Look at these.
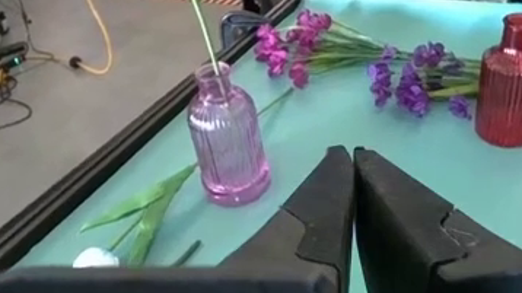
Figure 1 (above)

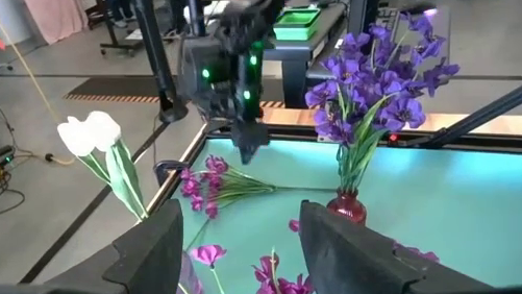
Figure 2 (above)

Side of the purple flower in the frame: right.
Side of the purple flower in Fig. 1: right.
